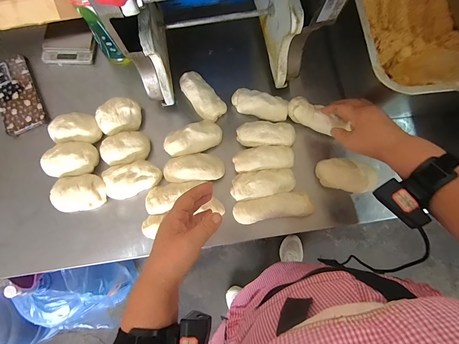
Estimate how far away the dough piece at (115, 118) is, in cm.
52.0
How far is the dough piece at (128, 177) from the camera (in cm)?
49.1
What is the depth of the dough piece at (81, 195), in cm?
48.1
